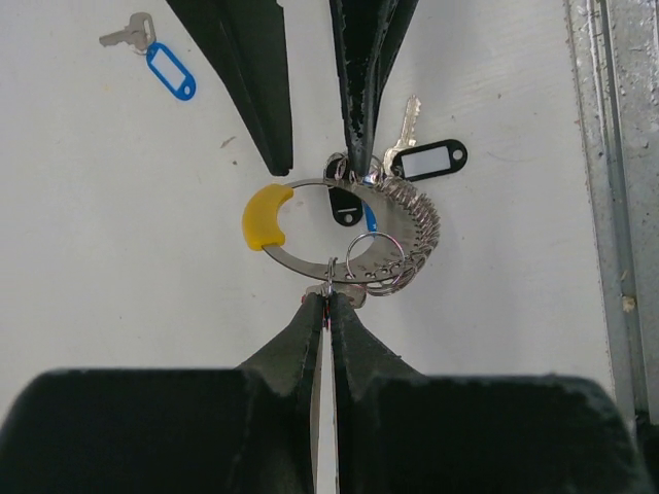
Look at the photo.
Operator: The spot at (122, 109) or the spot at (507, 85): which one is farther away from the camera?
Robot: spot at (122, 109)
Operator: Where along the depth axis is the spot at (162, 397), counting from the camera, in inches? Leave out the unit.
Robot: 1.3
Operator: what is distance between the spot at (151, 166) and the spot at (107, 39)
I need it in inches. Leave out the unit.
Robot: 4.0
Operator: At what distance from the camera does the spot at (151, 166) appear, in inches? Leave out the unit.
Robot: 13.2
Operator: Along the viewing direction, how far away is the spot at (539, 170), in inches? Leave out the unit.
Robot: 9.9
